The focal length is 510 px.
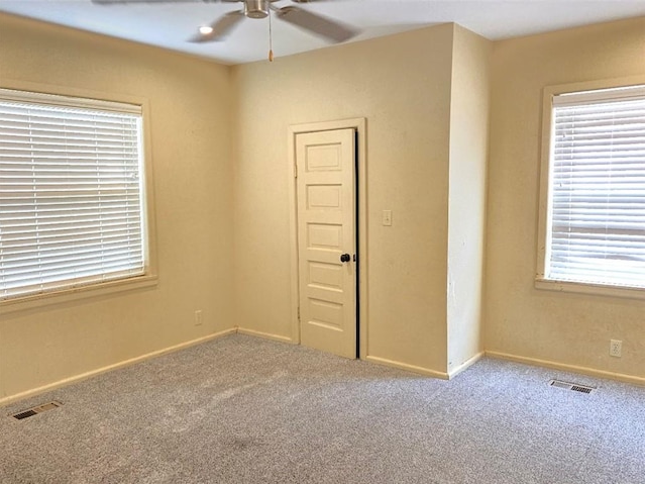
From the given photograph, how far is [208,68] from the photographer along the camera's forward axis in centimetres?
455

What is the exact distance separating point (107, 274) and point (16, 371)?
0.90 metres

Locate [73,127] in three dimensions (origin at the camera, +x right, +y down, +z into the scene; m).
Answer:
(-1.79, -0.82, 3.66)

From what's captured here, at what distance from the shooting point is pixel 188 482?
2.48 metres

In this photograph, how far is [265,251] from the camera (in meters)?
4.72

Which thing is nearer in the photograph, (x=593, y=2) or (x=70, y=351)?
(x=593, y=2)

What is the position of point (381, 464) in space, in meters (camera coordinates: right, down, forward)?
(0.30, 1.14, 2.62)

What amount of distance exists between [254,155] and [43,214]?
1850 millimetres

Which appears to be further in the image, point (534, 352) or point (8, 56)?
point (534, 352)

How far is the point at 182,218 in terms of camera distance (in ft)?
14.5

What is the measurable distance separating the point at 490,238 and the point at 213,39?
263 centimetres

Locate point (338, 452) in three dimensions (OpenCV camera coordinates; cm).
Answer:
(9, 113, 274)

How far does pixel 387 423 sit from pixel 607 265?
2.03m

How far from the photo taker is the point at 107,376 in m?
3.84

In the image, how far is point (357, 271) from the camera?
4.12 m

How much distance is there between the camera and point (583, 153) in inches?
147

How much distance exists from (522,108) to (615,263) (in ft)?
4.37

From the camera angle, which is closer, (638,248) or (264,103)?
(638,248)

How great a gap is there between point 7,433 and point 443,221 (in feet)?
10.1

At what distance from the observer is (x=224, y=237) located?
15.9 feet

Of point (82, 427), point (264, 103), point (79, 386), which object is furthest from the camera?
point (264, 103)

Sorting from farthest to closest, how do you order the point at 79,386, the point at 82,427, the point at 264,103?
1. the point at 264,103
2. the point at 79,386
3. the point at 82,427

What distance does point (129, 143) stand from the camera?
403cm
